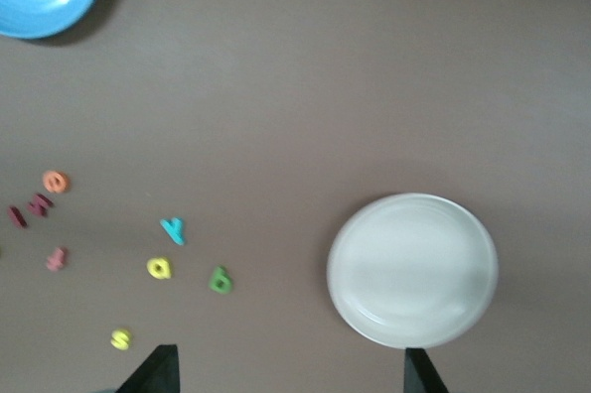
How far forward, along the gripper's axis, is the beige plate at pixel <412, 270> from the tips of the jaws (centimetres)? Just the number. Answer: 31.2
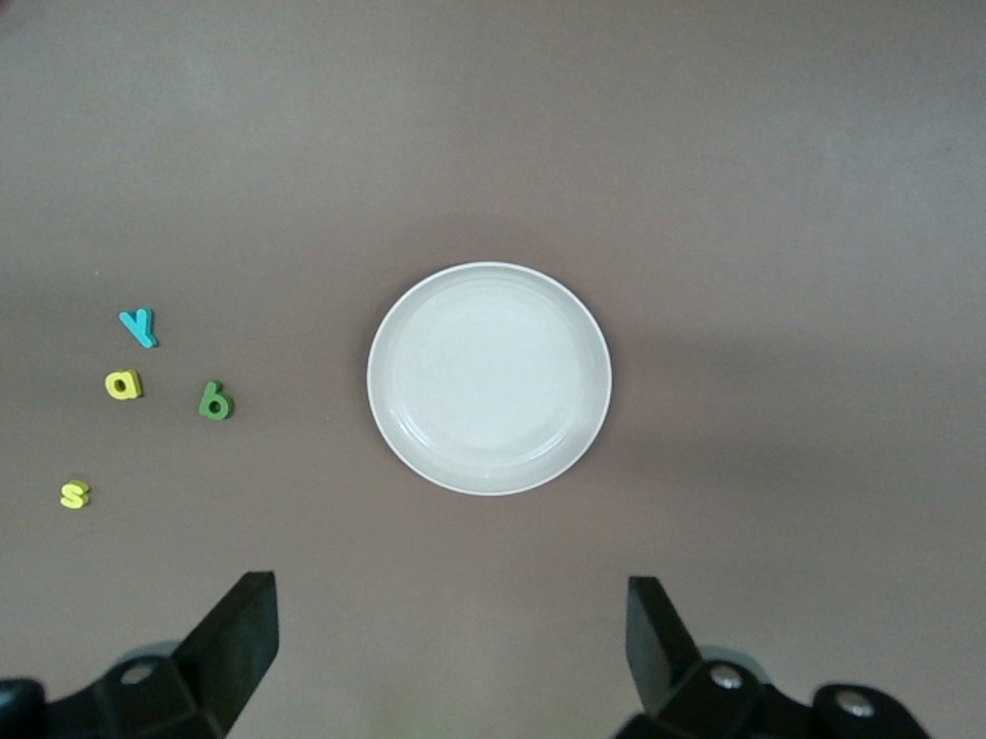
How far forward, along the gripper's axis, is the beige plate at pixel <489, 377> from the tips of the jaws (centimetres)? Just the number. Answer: 34.5
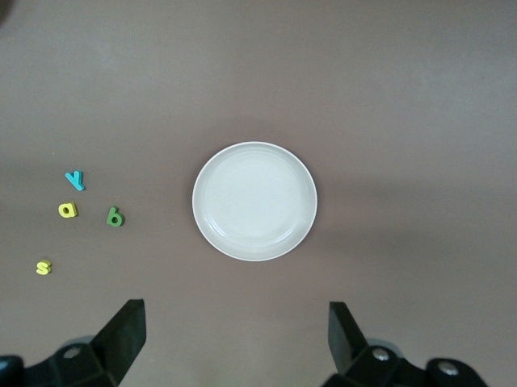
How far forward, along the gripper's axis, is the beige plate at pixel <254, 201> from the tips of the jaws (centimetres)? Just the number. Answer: 35.7
